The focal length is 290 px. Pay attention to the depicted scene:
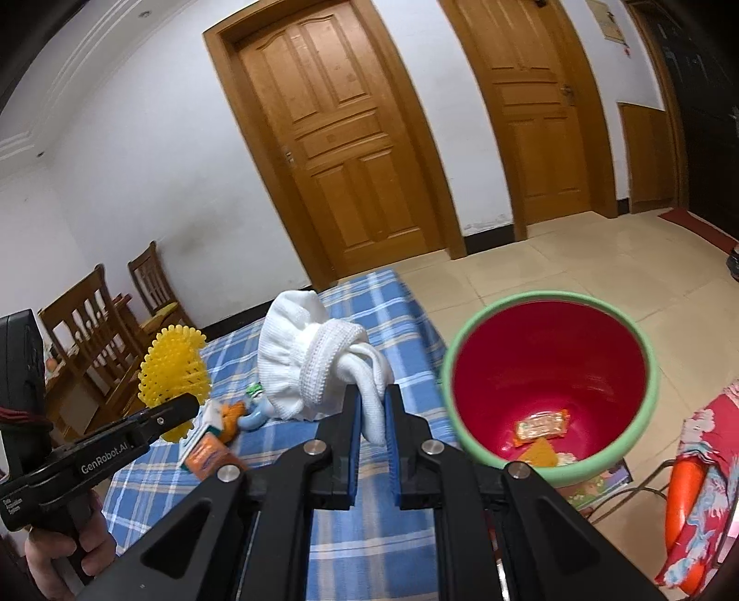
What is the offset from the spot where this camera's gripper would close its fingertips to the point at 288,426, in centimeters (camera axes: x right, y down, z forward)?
(-8.8, 7.6, 15.0)

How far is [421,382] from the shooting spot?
0.267 m

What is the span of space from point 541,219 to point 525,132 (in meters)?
0.643

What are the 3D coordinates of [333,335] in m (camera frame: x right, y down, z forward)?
(-0.016, 0.006, 0.122)

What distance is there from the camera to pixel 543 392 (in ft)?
1.349

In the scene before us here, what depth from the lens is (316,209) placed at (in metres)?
1.744

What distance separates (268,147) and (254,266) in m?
0.768

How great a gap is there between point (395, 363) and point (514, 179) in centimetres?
163.2

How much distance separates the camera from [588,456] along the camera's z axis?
0.312 m

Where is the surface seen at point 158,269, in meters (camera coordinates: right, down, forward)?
(-1.495, -0.363, 1.566)

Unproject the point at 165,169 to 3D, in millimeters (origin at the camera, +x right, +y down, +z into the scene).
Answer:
(-1341, -989, 1292)

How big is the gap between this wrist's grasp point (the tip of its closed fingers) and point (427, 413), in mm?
125

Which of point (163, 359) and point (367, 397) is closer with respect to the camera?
point (367, 397)

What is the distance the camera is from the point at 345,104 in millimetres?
1347

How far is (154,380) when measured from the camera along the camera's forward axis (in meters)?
0.156

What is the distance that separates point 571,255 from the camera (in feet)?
4.202

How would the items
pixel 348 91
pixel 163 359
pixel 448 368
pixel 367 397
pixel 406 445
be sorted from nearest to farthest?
pixel 406 445 → pixel 367 397 → pixel 163 359 → pixel 448 368 → pixel 348 91

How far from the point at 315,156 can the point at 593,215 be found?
6.734 feet

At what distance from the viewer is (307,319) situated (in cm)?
13.0

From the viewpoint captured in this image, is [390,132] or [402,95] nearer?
[402,95]

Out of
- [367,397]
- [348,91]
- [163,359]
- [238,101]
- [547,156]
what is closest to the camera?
[367,397]

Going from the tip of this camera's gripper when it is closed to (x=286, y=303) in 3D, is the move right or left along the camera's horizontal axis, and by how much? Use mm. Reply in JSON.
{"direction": "left", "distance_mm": 43}

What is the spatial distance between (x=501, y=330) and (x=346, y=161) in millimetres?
1610

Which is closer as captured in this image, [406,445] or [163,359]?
[406,445]

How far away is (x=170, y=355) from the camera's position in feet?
0.552

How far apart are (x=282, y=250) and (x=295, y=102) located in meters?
0.979

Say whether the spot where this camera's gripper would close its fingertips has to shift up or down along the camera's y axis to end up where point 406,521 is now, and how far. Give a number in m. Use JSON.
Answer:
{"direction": "down", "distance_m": 0.104}
